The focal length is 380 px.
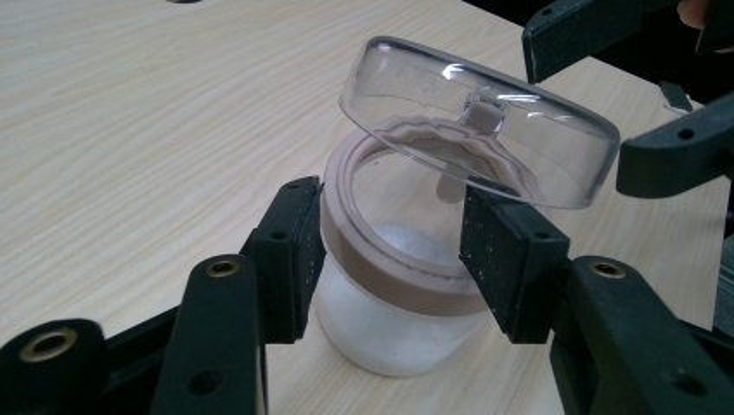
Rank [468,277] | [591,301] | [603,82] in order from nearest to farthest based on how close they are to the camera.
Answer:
[591,301]
[468,277]
[603,82]

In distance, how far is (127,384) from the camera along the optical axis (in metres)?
0.059

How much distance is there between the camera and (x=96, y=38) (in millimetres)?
315

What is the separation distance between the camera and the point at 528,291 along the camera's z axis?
0.077 metres

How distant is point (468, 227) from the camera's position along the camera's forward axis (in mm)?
99

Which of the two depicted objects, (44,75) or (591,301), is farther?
(44,75)

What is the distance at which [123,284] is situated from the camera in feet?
0.613

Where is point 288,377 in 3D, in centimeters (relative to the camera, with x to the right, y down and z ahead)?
(-3.5, 7.8, 17.0)

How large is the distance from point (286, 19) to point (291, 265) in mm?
368

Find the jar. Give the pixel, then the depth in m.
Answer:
(390, 303), 0.109 m

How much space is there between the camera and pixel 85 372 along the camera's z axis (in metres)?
0.053

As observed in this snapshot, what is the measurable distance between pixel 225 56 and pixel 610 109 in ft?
1.172

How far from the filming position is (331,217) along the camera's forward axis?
0.105m

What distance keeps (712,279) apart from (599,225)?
7.3 cm

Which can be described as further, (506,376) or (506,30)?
(506,30)

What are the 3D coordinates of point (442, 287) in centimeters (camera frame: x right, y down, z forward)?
(2.1, 2.2, 10.1)

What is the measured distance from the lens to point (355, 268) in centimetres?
10.3

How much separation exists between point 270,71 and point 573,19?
249mm

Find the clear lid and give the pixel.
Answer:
(480, 121)
